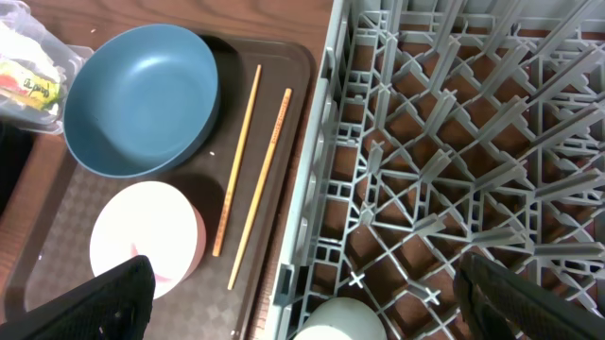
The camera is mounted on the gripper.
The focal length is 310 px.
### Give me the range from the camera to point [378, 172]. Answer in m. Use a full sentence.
The range from the camera to point [378, 172] is 0.32m.

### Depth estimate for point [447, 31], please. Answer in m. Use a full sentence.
Looking through the camera, point [447, 31] is about 0.33m away.

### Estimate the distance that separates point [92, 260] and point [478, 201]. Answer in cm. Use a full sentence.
Point [92, 260] and point [478, 201] are 39cm apart.

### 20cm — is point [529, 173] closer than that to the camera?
no

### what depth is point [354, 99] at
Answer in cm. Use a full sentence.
The distance between the lens and point [354, 99] is 35cm.

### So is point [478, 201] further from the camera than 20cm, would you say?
yes

